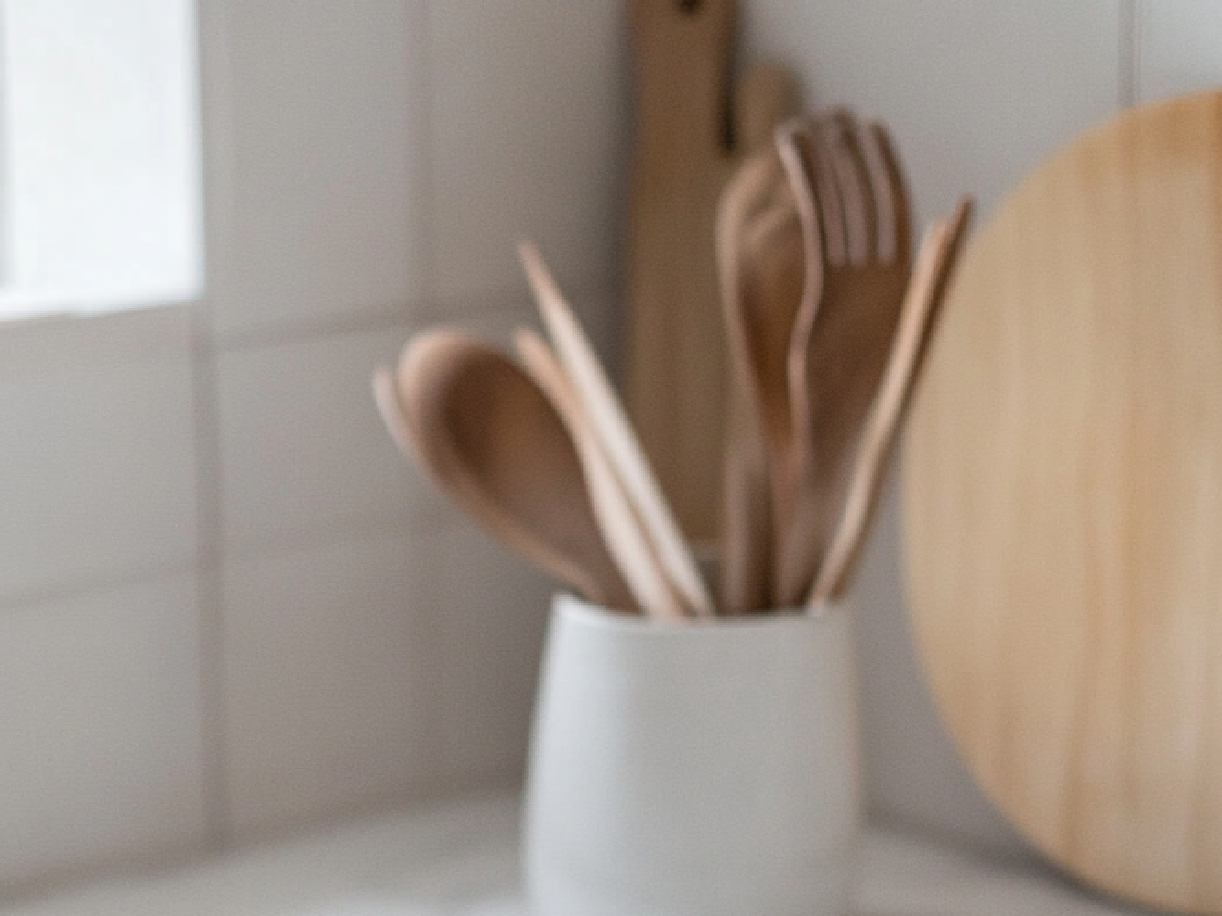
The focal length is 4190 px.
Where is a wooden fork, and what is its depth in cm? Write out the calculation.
Location: (836, 325)
Edges: (801, 599), (856, 118)
Size in pixels = sqrt((856 - 801)**2 + (599 - 118)**2) = 484 px
True size ~ 15.8 cm
Depth = focal length * true size / size in pixels = 4190 * 15.8 / 484 = 136.8 cm
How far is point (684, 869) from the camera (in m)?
1.399
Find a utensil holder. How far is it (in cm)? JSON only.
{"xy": [693, 786], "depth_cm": 139.2}
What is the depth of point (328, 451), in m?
1.556
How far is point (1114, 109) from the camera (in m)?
1.441
